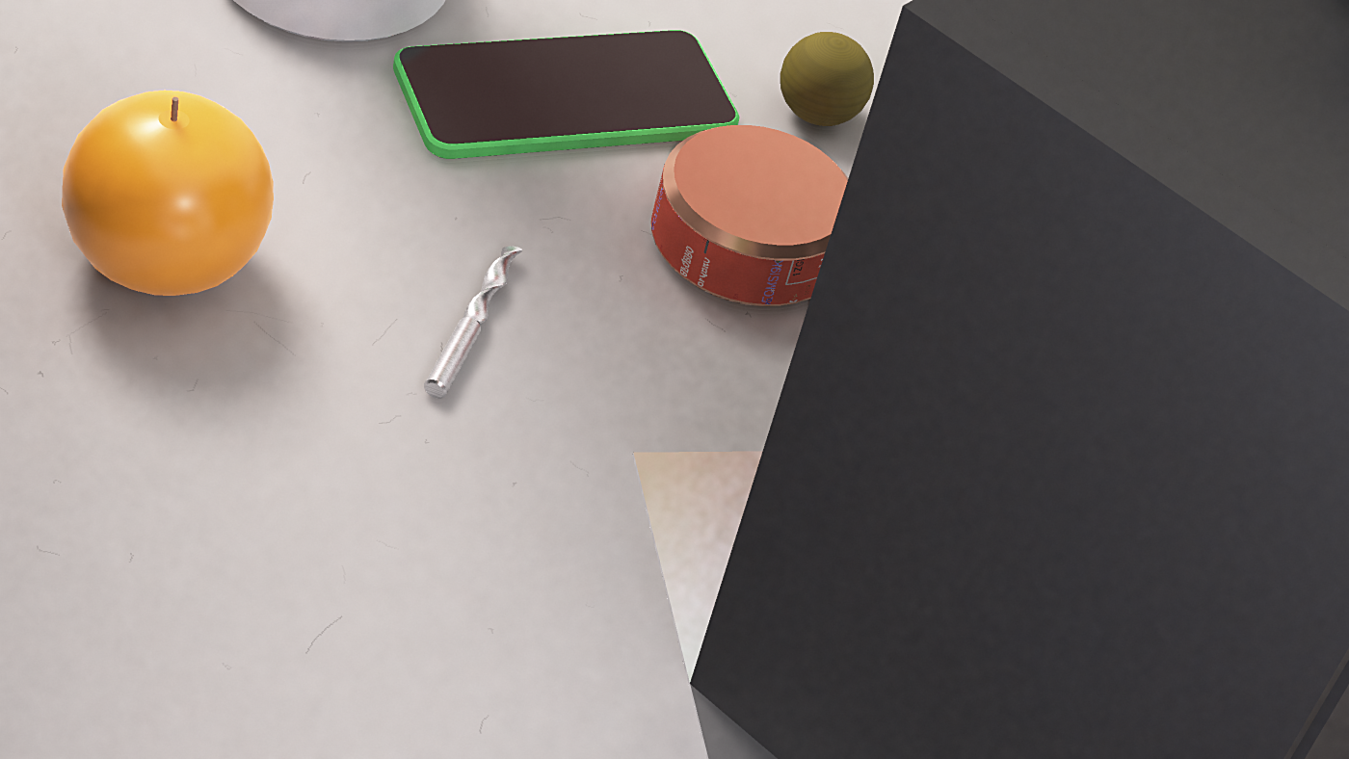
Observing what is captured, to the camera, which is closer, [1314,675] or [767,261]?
[1314,675]

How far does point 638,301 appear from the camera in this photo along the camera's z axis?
1.083 meters

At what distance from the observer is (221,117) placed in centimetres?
100.4

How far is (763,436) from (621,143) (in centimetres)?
17.9

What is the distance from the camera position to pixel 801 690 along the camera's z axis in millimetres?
897

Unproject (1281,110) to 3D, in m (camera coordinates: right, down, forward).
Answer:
(0.171, -0.076, 0.730)

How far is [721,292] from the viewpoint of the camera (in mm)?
1087

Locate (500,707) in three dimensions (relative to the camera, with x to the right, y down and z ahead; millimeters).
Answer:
(-62, 116, 918)

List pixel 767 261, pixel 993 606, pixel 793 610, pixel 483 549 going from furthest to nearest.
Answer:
pixel 767 261, pixel 483 549, pixel 793 610, pixel 993 606

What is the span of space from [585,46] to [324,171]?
0.495 feet

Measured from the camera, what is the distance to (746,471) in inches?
40.24

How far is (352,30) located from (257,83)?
0.171 ft

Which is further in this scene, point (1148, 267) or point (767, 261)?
point (767, 261)

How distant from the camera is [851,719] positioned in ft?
2.903

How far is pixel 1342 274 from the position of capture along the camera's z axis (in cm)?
68.1

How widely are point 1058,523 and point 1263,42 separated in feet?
0.503

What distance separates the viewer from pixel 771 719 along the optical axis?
3.005ft
